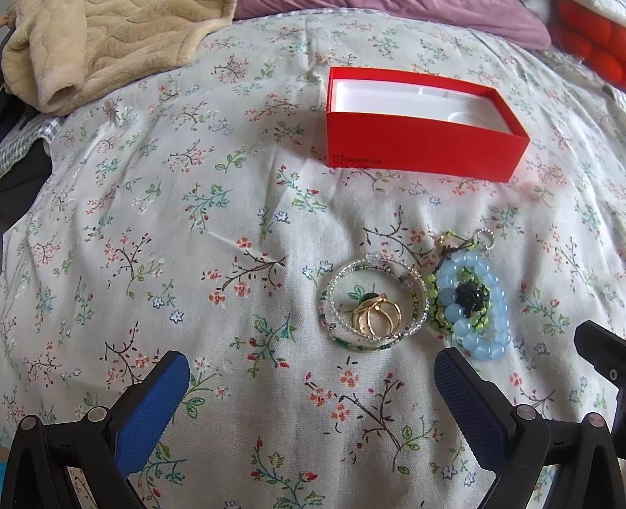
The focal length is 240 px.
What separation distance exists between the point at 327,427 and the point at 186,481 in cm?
9.1

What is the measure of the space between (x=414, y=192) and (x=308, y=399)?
173 mm

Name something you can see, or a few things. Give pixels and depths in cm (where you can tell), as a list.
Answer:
- clear beaded bracelet (333, 290)
- red box (425, 155): 21.9 cm
- floral bedspread (196, 235): 21.0 cm
- blue bead bracelet (487, 309)

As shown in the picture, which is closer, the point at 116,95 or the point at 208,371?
the point at 208,371

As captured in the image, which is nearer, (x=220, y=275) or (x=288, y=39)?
(x=220, y=275)

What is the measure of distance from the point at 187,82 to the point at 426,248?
41.6 cm

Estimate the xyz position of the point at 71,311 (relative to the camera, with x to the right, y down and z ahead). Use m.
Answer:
(-0.221, 0.044, 0.191)

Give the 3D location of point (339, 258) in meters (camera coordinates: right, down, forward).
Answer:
(0.018, -0.004, 0.199)

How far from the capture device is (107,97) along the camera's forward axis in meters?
0.370

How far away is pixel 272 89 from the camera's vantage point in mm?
310

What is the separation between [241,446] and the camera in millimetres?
134

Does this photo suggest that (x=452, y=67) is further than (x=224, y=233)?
Yes

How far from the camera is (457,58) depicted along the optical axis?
0.324 meters

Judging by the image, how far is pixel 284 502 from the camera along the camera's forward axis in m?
0.117

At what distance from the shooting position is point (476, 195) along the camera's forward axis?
0.219 meters

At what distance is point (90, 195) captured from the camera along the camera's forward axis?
0.275m

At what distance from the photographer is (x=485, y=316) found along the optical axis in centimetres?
17.1

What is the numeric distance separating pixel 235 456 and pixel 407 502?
10.0 cm
